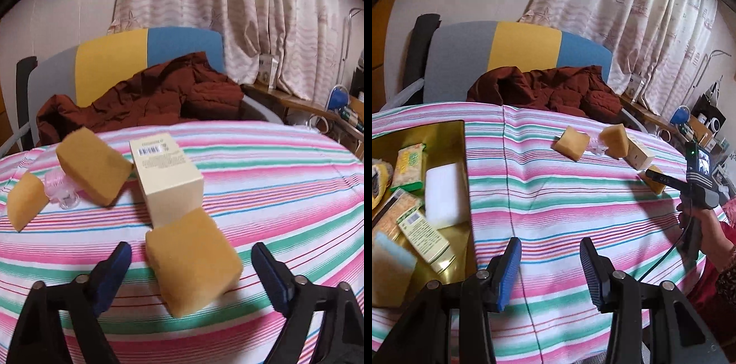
depth of the cream carton seen at (x=168, y=179)
Report lengths in centimetres. Roughly is fine.

Roughly 14 centimeters.

how far between the surface at (x=180, y=175) and the cream carton seen at (x=168, y=179)
Report lengths in centimetres. Roughly is fine.

Roughly 1 centimeter.

I need to know which of the surface at (x=180, y=175) and the surface at (x=207, y=88) is farther from the camera.

The surface at (x=207, y=88).

Identify the one closer to the camera: the surface at (x=205, y=276) or the surface at (x=101, y=145).

The surface at (x=205, y=276).

quick q: the surface at (x=65, y=147) farther from cam than the surface at (x=104, y=216)? True or false?

False.

How far off is the surface at (x=296, y=134) from the surface at (x=205, y=276) (centimetres)? Roughly is fine.

Roughly 42 centimeters.

Q: distance between the surface at (x=101, y=145) and the surface at (x=104, y=216) (centimetres)? Roughly is fine.

Roughly 8 centimeters.

depth from camera for the surface at (x=296, y=134)
Report lengths in centimetres. Roughly is fine.

Roughly 35 centimeters.

